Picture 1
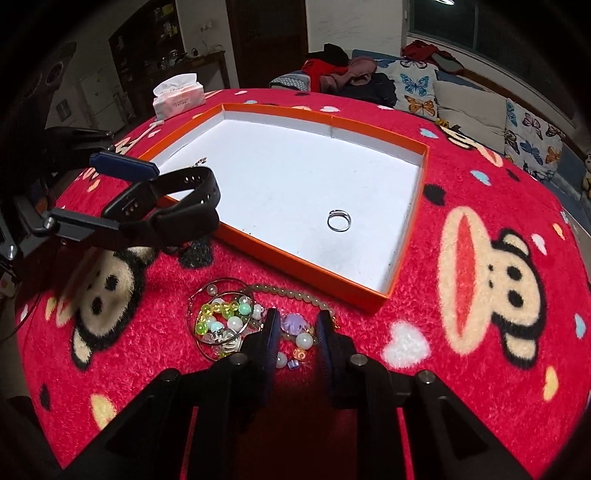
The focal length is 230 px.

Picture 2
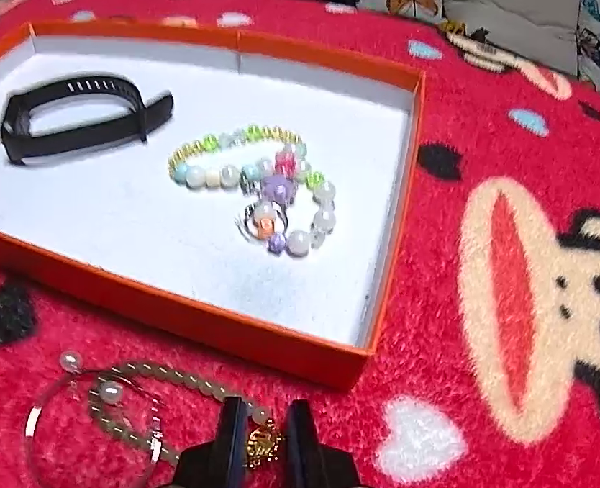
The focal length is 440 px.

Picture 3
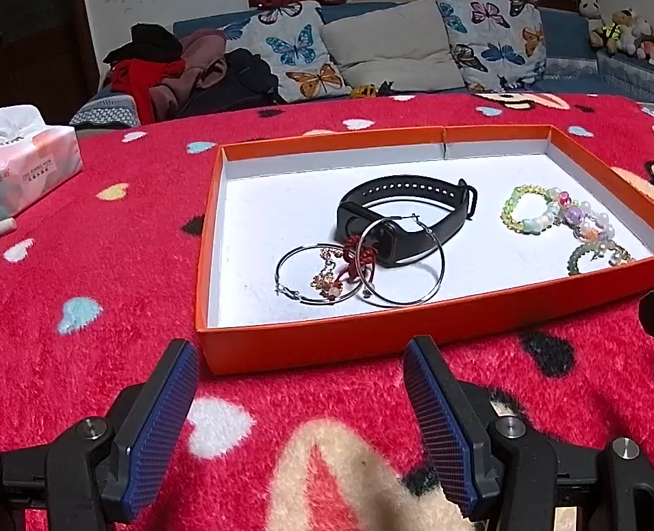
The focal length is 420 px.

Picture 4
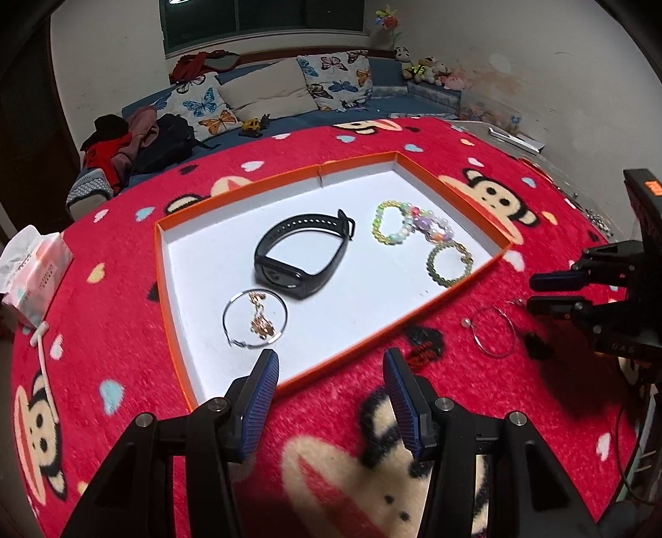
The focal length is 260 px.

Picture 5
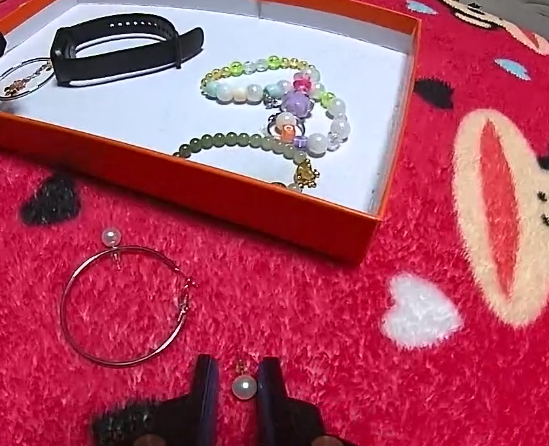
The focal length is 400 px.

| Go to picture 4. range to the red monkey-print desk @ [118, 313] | 18cm |
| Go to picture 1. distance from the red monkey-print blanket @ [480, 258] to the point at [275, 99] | 43cm |
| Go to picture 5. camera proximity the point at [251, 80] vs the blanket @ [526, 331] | the blanket @ [526, 331] |
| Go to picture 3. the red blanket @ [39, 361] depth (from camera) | 19cm |
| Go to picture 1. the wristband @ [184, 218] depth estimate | 9cm |
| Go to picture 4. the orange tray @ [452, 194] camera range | 27cm |
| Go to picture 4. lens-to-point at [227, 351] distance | 17cm |
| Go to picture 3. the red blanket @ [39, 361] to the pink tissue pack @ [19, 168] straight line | 22cm |
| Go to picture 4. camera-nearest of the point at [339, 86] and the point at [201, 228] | the point at [201, 228] |
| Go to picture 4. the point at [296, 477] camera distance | 12cm |
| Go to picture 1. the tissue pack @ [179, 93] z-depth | 36cm |
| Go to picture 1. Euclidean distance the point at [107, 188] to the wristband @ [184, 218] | 30cm |
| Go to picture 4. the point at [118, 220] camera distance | 28cm |
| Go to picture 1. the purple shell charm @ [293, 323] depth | 13cm |
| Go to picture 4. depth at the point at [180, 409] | 14cm |
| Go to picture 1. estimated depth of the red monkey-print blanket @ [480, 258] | 15cm |
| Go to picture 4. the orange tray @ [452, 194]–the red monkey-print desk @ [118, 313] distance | 37cm |
